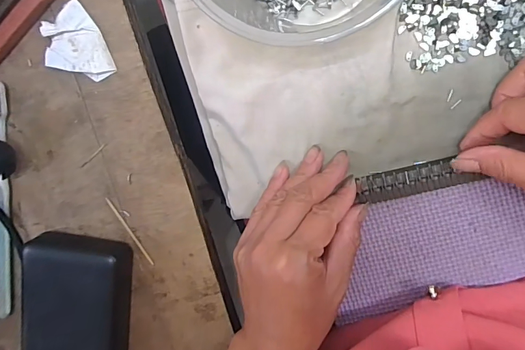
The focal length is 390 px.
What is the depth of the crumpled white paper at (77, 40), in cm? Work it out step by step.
Edges: (65, 3), (115, 72)
True size: about 5.8 cm
Apparent size = sqrt((115 - 65)^2 + (72 - 3)^2) = 85 px
Distance = focal length * true size / apparent size = 390 * 5.8 / 85 = 26.6 cm
